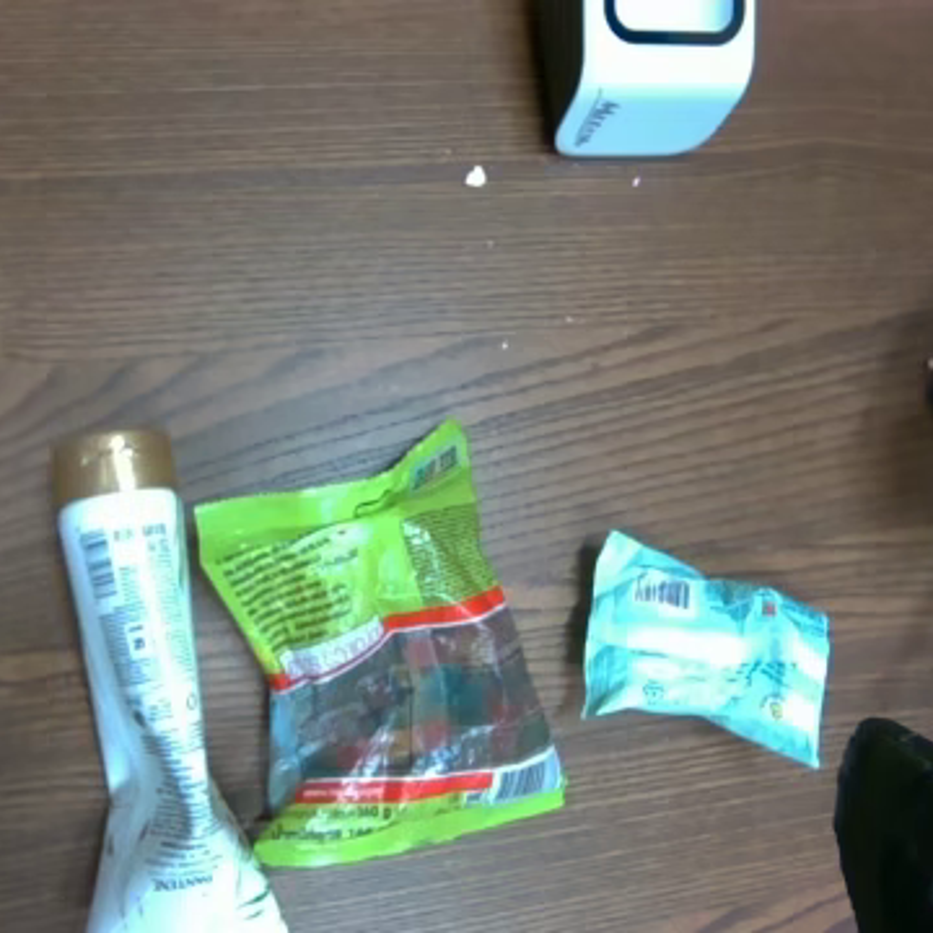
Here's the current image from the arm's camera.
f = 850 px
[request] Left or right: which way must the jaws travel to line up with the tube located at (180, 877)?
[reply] That's left.
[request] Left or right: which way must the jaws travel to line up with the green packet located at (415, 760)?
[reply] That's right.
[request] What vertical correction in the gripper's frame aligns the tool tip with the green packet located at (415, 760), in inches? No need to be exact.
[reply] The gripper should go 7 inches down.
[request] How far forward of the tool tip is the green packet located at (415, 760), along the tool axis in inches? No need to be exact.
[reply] 7 inches in the pointing direction.
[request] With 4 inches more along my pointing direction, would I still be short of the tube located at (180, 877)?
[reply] Yes
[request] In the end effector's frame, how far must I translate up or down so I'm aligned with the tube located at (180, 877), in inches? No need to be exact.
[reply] Shift 8 inches down.
